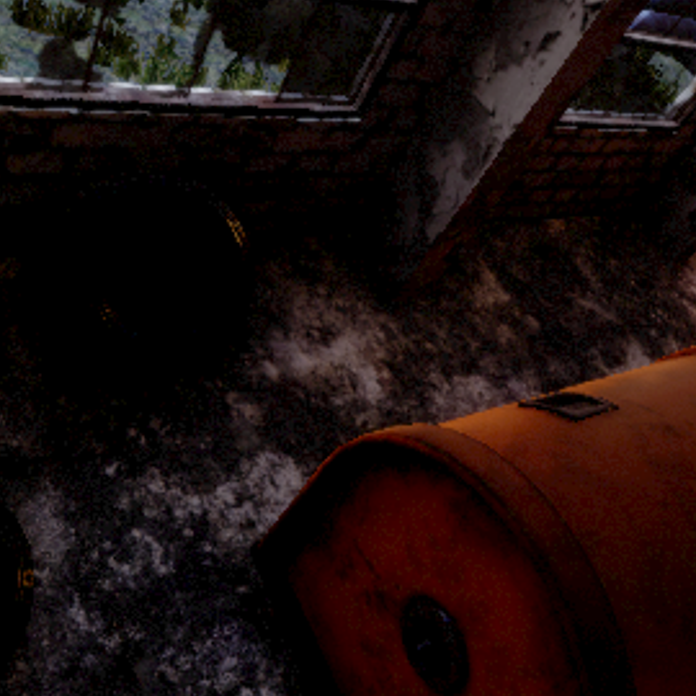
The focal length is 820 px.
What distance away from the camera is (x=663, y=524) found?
12.6 feet

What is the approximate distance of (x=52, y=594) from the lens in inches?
190

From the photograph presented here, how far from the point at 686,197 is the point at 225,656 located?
24.9 ft

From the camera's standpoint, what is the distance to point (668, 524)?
12.7 feet

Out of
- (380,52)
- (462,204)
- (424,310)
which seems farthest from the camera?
(424,310)

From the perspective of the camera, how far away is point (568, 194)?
29.4ft

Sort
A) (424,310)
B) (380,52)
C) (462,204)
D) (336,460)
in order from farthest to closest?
(424,310), (462,204), (380,52), (336,460)

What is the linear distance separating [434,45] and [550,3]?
899mm

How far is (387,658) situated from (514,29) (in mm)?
4252

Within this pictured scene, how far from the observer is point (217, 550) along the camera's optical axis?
538cm

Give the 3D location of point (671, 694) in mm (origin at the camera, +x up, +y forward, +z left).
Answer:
(-1500, 3610, -1415)

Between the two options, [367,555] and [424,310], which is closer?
[367,555]

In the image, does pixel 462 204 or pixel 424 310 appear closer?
pixel 462 204

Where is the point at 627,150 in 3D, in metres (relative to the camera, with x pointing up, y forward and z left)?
(2.16, 8.74, -3.07)

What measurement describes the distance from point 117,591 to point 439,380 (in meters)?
3.15

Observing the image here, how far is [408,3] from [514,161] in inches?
57.4

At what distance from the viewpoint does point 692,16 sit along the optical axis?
14.8 metres

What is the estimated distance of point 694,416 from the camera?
457 cm

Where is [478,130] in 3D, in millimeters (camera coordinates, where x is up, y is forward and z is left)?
(1673, 6186, -1011)

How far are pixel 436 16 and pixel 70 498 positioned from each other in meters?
4.05

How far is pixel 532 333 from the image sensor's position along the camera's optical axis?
7952mm

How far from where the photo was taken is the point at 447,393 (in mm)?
6976
